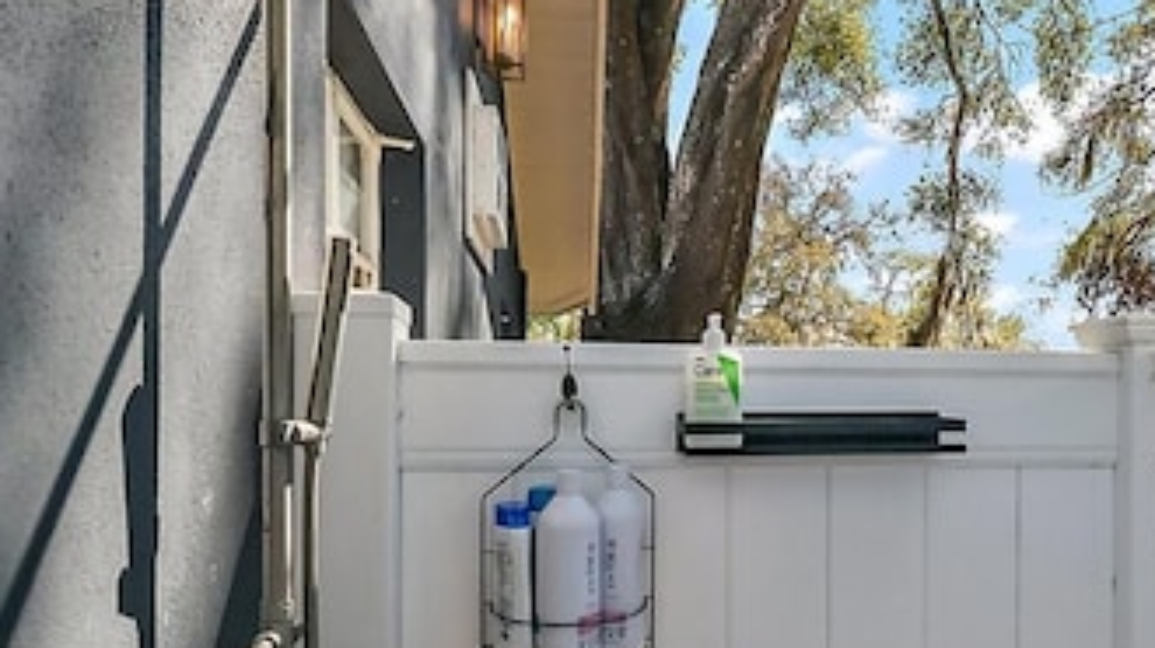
In this photo, does the clear plastic bottle at (624, 565) lie less than 4 m from the point the shot was taken from? Return a boolean.
True
How far into the scene is the white soap bottle at (568, 579), counting from the camera? Answer in m.
Roughly 1.56 m
Say the depth of the black shelf on fence. Answer in m.
Roughly 1.69 m
